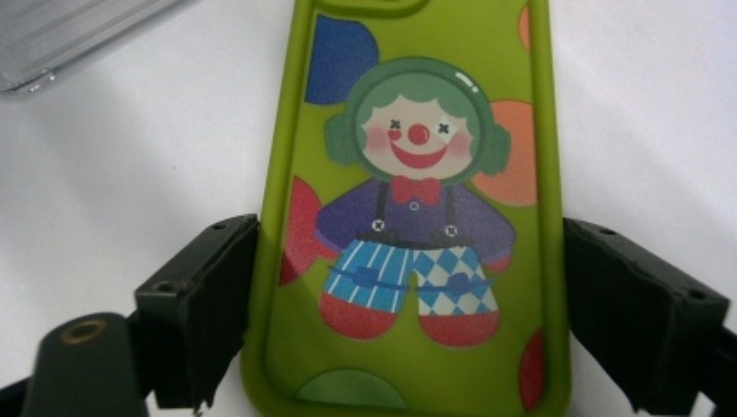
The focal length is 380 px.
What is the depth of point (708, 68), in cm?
12.0
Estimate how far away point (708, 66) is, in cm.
12.0
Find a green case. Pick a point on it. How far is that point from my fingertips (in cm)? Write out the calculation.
Where the fingertips would meet: at (397, 230), depth ~ 11.2 cm
Green case: at (407, 304), depth ~ 7.9 cm
Ahead = object depth - fingertip depth = 7.9 - 11.2 = -3.3 cm
Right of the fingertips ~ -0.1 cm
Down from the fingertips ~ 1.4 cm
Straight-line distance = sqrt(ahead**2 + right**2 + down**2) = sqrt((-3.3)**2 + (-0.1)**2 + 1.4**2) = 3.6 cm
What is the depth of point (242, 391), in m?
0.085
